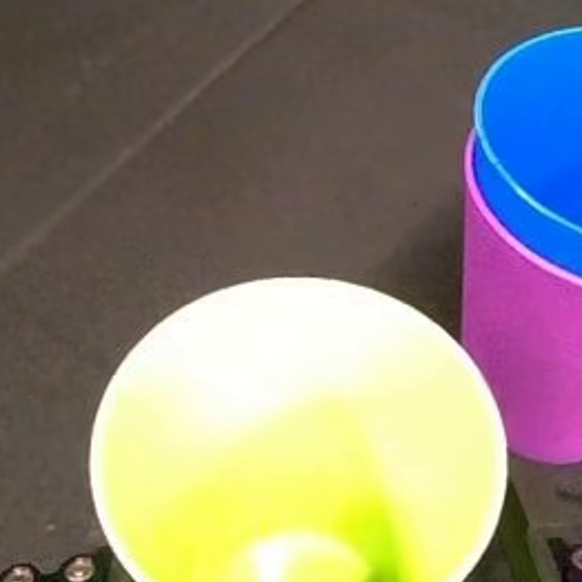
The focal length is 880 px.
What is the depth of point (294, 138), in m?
0.302
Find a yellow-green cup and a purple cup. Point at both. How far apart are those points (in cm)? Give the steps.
Yellow-green cup: pixel (300, 443), depth ≈ 17.3 cm
Purple cup: pixel (578, 354), depth ≈ 17.3 cm
Gap in the image plane ≈ 5.8 cm
Depth gap = 17.3 - 17.3 = 0.0 cm
Distance = √(gap in the image plane² + depth gap²) = √(5.8² + 0.0²) = 5.8 cm
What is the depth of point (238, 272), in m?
0.264
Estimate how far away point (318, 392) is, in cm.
16.8
